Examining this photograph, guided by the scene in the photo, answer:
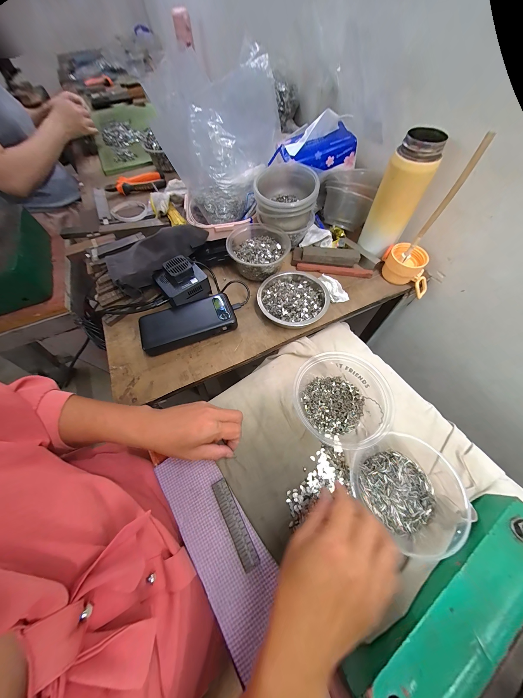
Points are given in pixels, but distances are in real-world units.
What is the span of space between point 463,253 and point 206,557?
600 mm

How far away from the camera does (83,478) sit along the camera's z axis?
22.3 centimetres

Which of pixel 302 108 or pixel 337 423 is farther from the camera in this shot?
pixel 302 108

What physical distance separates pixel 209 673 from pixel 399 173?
2.364 feet

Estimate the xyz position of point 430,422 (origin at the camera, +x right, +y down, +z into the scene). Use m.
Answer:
(0.263, 0.114, 0.348)

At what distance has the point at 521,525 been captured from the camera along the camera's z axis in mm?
235

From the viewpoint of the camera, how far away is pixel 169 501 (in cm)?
29.6

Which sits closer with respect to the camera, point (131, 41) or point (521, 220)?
point (521, 220)

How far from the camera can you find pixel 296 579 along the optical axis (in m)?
0.18

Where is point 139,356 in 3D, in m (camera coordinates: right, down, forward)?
(-0.204, 0.012, 0.373)

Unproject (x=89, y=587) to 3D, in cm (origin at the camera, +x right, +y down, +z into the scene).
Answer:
(-12.6, 17.5, 16.4)

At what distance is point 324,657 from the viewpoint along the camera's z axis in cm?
16.0

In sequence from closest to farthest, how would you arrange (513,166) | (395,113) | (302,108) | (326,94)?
(513,166) < (395,113) < (326,94) < (302,108)

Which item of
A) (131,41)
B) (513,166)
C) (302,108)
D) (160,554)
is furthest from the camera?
(131,41)

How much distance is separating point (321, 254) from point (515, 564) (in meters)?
0.48

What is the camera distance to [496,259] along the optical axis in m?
0.36

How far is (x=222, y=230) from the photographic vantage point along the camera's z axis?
45.7 centimetres

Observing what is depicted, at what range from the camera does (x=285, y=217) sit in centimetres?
41.4

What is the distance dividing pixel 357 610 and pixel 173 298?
0.42m

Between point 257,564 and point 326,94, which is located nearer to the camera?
point 257,564

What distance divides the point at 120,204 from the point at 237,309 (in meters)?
0.48

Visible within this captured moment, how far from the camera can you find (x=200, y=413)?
0.28 meters

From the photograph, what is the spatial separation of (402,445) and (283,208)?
1.410 ft
